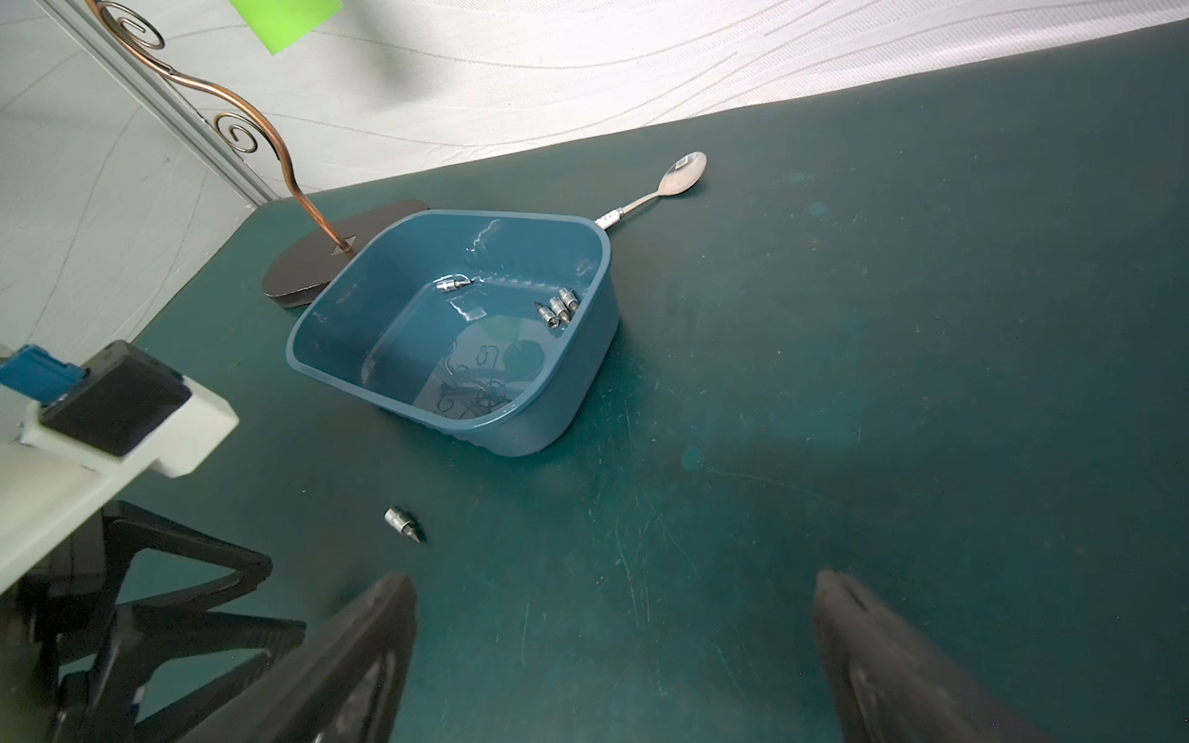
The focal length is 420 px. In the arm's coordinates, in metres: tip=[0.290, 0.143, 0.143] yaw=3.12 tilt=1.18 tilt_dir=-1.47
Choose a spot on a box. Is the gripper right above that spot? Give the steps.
Box: pixel (565, 392)
Spot straight below the gripper: (679, 674)
Offset right in the image: about -0.052 m
Offset up in the image: about 0.135 m
Image right, in the arm's axes = (cos(yaw), sin(yaw)) = (cos(3.12), sin(3.12)) = (-1.000, 0.022)
Image up, in the arm's axes = (-sin(yaw), cos(yaw)) = (-0.022, -1.000)
Move = offset right * image right + offset up * image up = -0.052 * (-1.000, 0.022) + 0.135 * (-0.022, -1.000) = (0.049, -0.136) m
Goal = tip + move = (0.290, 0.143) + (0.049, -0.136) = (0.339, 0.007) m
Distance to move = sqrt(0.049^2 + (-0.136)^2) = 0.145 m
Lined up (within 0.02 m)? 0.145 >= 0.02, so no
